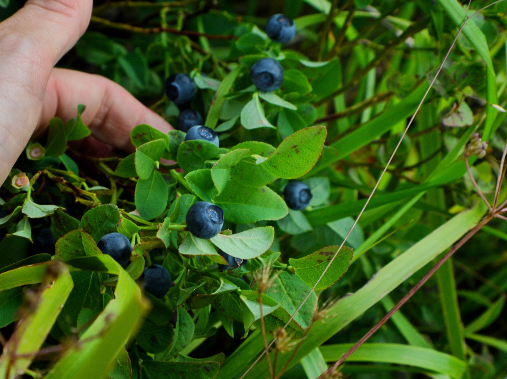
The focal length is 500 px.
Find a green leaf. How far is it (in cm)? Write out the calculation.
Location: (250, 203)
Opposite edges: (214, 199), (287, 209)
Span in the image = √((287 − 214)² + (209 − 199)²) = 74 px
True span ≈ 1.8 cm
Distance from the camera = focal length × true span / span in the image = 500 × 1.8 / 74 = 12.2 cm
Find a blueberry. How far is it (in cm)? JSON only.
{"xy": [204, 220], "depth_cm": 10.8}
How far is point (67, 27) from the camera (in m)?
0.139
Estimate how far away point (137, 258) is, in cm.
11.0
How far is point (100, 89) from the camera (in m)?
0.163
